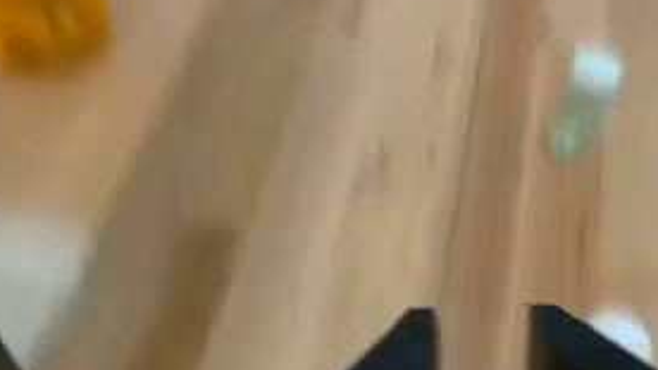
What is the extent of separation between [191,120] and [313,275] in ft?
0.38

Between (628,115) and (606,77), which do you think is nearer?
(606,77)

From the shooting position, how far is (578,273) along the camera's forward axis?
38.3 cm

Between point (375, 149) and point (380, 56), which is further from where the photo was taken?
point (380, 56)

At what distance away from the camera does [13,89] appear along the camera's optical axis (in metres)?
0.24

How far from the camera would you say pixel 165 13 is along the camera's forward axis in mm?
261

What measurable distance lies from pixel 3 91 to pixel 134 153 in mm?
46

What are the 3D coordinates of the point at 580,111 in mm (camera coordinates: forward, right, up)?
(401, 134, 40)

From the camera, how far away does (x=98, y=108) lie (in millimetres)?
236

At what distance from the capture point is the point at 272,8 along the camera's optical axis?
0.48 m

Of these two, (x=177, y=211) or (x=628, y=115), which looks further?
(x=628, y=115)

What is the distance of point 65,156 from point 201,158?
7.37 inches

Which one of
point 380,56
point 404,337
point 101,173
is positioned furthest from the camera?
point 380,56

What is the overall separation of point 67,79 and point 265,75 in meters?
0.21

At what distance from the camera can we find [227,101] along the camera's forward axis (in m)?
0.44

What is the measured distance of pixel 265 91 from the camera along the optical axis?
44.3 cm

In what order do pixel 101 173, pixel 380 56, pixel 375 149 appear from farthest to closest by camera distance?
1. pixel 380 56
2. pixel 375 149
3. pixel 101 173

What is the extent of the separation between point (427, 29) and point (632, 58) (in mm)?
133

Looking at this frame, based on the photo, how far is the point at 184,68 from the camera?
253 millimetres

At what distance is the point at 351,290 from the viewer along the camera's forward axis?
37.2 centimetres

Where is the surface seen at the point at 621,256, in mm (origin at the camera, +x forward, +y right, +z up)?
(390, 153, -37)

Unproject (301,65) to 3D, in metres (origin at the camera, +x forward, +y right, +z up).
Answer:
(0.457, -0.015, 0.069)
